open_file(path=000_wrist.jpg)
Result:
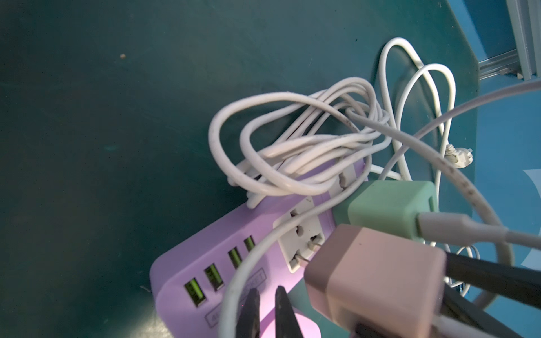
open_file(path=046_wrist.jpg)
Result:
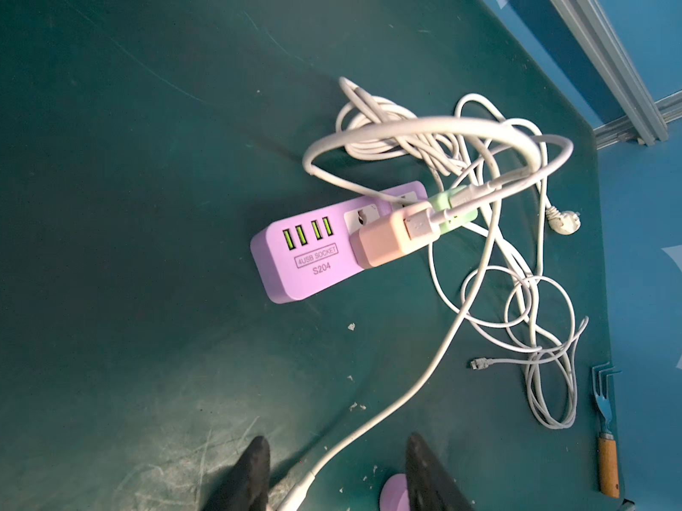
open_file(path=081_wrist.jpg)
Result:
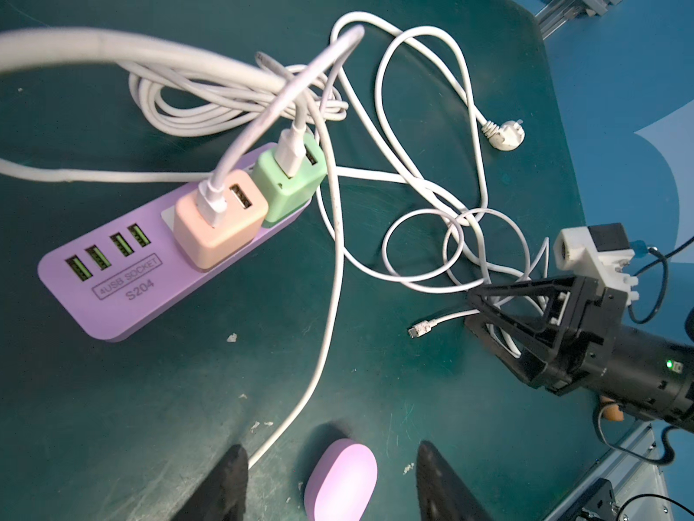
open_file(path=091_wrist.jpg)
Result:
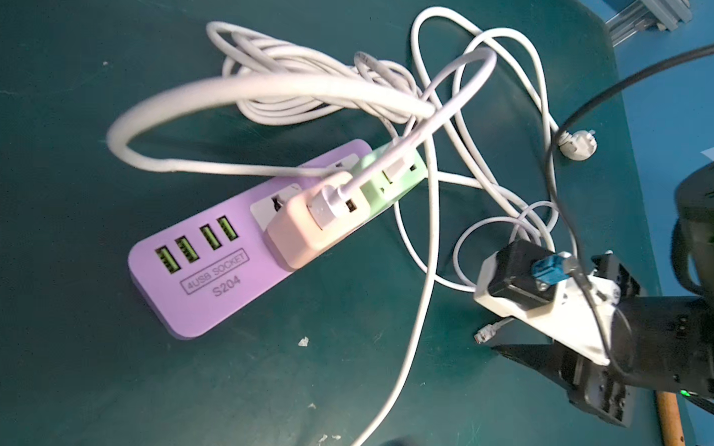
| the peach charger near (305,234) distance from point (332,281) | 3.4 in. |
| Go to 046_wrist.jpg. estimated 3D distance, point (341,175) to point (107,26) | 6.5 in. |
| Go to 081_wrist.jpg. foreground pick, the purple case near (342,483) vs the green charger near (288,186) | The green charger. |
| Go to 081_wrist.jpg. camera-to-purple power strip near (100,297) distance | 5.5 in. |
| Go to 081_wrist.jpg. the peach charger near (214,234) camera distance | 5.1 in. |
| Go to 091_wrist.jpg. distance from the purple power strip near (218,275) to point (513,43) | 16.8 in. |
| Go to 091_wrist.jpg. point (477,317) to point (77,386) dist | 10.8 in. |
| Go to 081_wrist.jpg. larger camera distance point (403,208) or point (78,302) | Point (403,208). |
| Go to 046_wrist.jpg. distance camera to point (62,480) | 5.0 in. |
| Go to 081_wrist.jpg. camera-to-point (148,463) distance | 6.1 in. |
